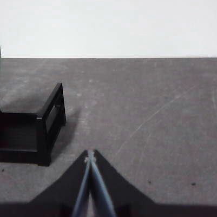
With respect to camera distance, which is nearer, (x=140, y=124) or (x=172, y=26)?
(x=140, y=124)

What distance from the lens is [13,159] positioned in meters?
0.341

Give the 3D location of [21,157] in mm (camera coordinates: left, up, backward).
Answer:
(123, -70, -340)

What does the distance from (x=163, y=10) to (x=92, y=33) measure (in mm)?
217

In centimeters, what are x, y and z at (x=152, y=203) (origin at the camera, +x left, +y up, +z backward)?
(-1.4, -3.0, -7.9)

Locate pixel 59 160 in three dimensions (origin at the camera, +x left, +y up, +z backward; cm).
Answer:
(7.1, -7.6, -34.8)

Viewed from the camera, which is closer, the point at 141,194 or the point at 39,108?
the point at 141,194

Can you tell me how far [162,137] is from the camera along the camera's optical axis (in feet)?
1.311

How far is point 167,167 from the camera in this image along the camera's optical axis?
0.337 metres

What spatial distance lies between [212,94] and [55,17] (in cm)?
50.2

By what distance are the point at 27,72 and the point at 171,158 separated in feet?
1.569

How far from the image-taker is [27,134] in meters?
0.395

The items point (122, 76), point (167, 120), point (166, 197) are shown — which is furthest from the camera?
point (122, 76)

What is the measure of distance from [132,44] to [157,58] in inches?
3.42

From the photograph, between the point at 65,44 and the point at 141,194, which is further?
the point at 65,44

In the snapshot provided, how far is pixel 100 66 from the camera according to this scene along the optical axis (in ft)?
2.329

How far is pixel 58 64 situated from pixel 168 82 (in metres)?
0.332

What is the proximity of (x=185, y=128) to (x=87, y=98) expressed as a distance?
21.3 centimetres

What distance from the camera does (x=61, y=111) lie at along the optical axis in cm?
41.5

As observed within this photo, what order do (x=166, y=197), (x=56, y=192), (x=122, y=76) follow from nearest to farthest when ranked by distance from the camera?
1. (x=56, y=192)
2. (x=166, y=197)
3. (x=122, y=76)

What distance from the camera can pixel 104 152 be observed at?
36.6cm

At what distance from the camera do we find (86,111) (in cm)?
47.5

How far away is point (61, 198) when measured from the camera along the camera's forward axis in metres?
0.080
